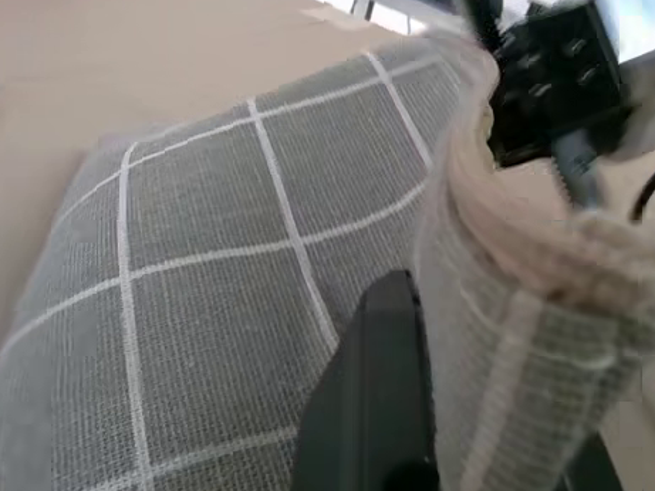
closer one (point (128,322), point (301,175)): Point (128,322)
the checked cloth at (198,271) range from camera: 11.1 cm
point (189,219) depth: 12.2 cm
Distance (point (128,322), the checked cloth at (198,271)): 1.6 cm
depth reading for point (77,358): 10.4 cm
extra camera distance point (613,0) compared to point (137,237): 2.8 cm
